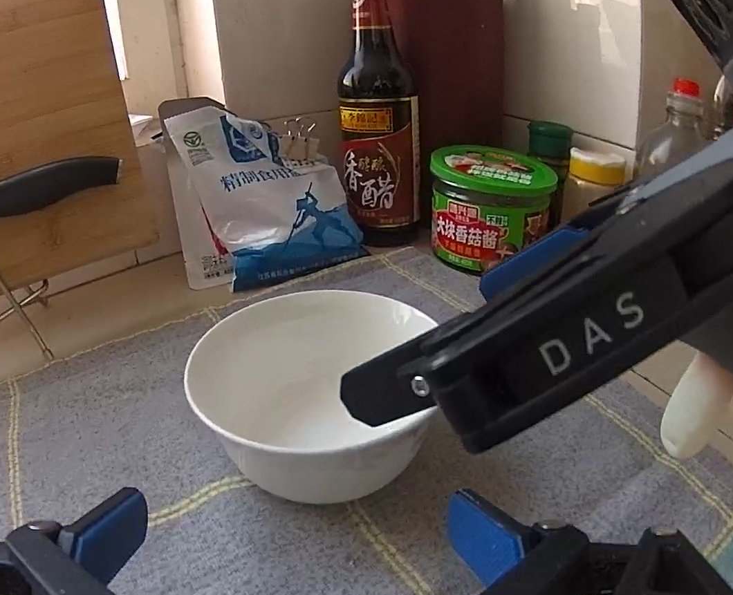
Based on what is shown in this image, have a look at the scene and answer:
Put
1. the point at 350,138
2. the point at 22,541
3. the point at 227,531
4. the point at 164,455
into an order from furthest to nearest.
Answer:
1. the point at 350,138
2. the point at 164,455
3. the point at 227,531
4. the point at 22,541

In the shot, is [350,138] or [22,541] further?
[350,138]

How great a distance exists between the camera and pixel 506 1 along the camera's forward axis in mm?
432

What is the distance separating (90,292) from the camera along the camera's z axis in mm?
393

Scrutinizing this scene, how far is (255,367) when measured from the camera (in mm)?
239

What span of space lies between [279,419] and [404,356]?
0.418 ft

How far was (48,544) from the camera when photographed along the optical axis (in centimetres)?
7.8

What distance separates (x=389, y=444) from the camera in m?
0.173

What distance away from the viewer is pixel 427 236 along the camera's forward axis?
464 millimetres

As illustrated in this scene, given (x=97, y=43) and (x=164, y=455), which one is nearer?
(x=164, y=455)

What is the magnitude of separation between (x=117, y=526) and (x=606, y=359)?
0.117 metres

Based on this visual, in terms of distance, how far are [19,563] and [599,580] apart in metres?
0.116

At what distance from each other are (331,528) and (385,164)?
30.0cm

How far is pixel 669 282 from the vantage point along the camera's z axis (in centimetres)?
8.1

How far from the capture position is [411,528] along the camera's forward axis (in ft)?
0.641

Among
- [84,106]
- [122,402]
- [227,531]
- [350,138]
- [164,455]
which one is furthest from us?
[350,138]

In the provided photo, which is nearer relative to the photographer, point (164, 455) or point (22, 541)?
point (22, 541)

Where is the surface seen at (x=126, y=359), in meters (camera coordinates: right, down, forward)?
(-0.154, 0.037, 0.304)

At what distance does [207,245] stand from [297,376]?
0.195 m

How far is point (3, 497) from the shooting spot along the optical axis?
0.196 m

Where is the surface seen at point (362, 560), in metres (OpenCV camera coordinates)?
(0.000, 0.102, 0.182)

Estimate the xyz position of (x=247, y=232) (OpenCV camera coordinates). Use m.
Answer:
(-0.089, -0.050, 0.382)
